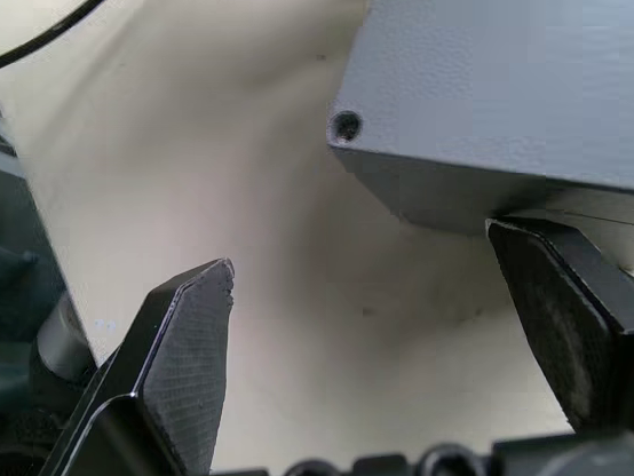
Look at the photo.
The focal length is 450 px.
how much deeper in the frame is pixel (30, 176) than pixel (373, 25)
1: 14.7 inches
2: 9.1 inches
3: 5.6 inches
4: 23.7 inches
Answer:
3
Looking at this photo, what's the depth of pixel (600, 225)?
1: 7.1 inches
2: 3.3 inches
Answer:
2
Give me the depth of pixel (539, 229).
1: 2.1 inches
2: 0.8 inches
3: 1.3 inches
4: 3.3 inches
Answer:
4
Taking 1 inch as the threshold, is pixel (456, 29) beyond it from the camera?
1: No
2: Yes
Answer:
2
